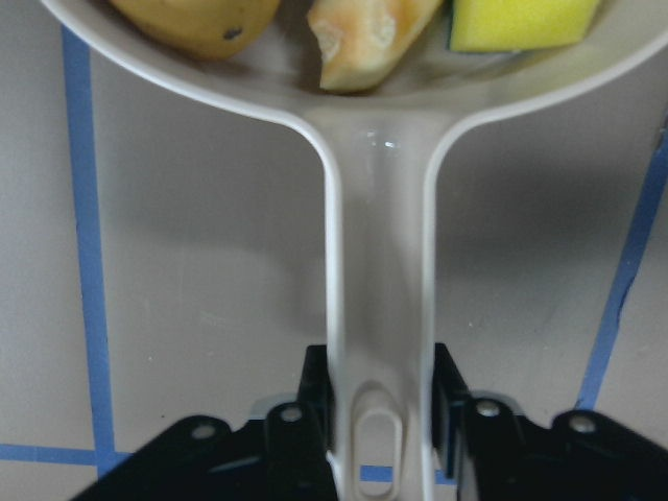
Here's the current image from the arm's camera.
In this picture, how far from the camera is the point at x=243, y=134 (cm)? No need to be exact. Write numbers in words.
twenty centimetres
Does the point at x=470, y=119 appear closer to the camera than the point at x=600, y=264 in this picture? Write 1 for yes and 0 for no.
1
Work out how far the point at x=134, y=306 is from the camera's viewpoint. Measure in cm. No need to be exact. Write numbers in words.
twenty-two centimetres
Depth reading at the point at x=543, y=286 (cm)? No need to be exact. Write numbers in words.
twenty-two centimetres
If I'm looking through this camera, how far away is the point at x=386, y=361 (cm)? No need to be exact. Write numbers in words.
fifteen centimetres
If I'm looking through this camera, how far away is the point at x=223, y=401 (cm)? No need to be exact. Write numbers in words.
twenty-four centimetres
Can you estimate how far the point at x=134, y=306 is from the point at x=243, y=134 (cm)? No need to be exact. Write numbers in words.
nine centimetres
